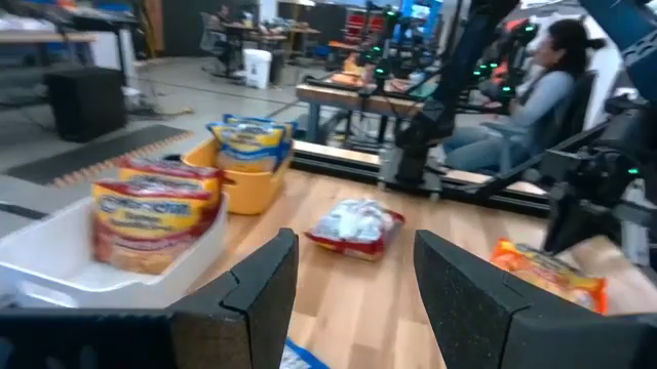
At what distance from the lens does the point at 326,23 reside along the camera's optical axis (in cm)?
490.0

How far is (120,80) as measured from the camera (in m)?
3.271

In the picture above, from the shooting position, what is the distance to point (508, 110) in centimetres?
170.9

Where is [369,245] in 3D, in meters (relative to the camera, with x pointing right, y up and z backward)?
(0.051, -0.078, -0.447)

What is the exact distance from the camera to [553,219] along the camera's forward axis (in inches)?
17.85

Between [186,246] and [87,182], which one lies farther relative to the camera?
[87,182]

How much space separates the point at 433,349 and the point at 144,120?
413.7 centimetres

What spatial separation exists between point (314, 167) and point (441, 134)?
26.9 centimetres

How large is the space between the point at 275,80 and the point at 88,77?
283.1cm

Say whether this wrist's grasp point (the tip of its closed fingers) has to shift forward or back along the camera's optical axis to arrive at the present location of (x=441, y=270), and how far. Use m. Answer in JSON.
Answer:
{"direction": "back", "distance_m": 0.026}

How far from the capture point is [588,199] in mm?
417

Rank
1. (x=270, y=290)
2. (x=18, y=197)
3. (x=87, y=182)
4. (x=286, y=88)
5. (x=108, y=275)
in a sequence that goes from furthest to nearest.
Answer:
(x=286, y=88), (x=87, y=182), (x=18, y=197), (x=108, y=275), (x=270, y=290)

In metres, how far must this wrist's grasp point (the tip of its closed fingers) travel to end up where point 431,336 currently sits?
0.298

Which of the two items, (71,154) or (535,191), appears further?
(71,154)

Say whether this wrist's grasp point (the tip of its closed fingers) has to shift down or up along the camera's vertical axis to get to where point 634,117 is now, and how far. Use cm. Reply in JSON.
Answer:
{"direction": "up", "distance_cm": 10.5}

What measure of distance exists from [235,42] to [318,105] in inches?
162.63

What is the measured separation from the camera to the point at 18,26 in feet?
9.096

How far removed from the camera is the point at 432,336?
0.354 meters

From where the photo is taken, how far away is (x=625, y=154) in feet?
1.314

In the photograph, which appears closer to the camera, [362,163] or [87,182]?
[362,163]

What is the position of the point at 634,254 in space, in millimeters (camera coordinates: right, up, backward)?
(495, -110, -536)

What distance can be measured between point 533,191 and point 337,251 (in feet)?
1.617

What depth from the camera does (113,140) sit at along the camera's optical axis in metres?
3.139

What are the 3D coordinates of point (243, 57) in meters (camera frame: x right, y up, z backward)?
(-1.396, 2.081, -5.318)

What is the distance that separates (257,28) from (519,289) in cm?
575.2

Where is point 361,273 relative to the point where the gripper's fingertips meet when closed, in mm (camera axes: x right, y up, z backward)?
(31, -94, -329)

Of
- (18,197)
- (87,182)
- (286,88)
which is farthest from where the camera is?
(286,88)
